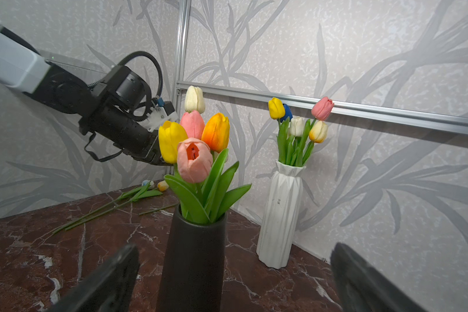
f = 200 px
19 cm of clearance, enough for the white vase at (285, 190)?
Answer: yes
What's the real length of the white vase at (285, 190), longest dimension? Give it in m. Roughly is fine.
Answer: 0.24 m
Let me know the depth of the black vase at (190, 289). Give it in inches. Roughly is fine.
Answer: 10 in
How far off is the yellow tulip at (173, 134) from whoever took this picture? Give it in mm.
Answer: 209 mm
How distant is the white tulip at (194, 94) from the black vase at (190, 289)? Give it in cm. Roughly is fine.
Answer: 24 cm
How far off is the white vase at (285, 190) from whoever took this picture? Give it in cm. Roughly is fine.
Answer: 45 cm
